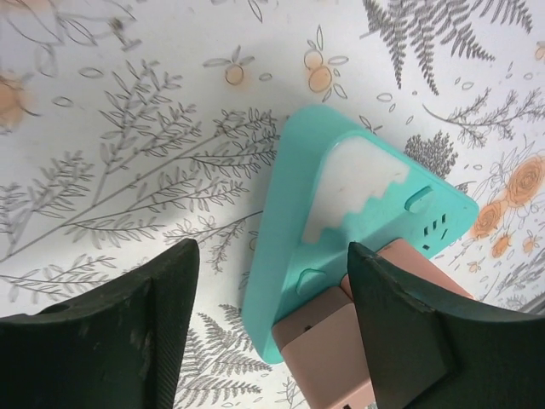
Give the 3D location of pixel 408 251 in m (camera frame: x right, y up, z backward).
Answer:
(0.068, -0.023, -0.161)

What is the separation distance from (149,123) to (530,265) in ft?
1.125

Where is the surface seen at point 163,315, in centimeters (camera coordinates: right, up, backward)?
(-3.3, -3.4, -10.2)

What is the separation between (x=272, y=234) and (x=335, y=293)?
0.139 ft

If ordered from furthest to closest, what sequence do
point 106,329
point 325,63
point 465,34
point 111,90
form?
1. point 465,34
2. point 325,63
3. point 111,90
4. point 106,329

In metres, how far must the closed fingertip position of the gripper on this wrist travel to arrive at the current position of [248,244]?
0.036

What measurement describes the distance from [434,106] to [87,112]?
0.182m

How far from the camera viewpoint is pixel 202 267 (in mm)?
178

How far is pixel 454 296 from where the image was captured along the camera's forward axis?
0.084 meters

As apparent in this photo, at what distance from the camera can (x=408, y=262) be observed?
6.20 inches

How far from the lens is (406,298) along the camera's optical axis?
82 mm

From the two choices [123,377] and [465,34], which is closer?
[123,377]

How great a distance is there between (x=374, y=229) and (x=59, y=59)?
0.147m

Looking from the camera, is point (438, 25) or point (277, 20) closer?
point (277, 20)

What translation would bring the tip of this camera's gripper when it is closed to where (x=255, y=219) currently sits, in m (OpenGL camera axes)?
(-0.009, 0.011, -0.030)

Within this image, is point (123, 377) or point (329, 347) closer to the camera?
point (123, 377)

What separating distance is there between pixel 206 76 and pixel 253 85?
0.022 meters

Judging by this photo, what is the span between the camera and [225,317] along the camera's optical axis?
0.645ft

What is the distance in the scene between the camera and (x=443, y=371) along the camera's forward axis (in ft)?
0.211

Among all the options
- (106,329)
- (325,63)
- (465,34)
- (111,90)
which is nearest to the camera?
(106,329)

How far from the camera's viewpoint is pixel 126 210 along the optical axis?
15.3 centimetres

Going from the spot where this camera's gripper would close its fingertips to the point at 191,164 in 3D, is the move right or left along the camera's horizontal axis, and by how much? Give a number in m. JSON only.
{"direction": "left", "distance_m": 0.038}

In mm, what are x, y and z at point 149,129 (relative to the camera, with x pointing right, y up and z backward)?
(-52, 32, -144)

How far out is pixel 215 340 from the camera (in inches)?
7.90

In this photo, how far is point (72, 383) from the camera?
0.061 metres

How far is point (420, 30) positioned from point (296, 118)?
0.091 meters

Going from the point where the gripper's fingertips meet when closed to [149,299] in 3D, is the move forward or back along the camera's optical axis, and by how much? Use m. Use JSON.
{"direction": "back", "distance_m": 0.057}
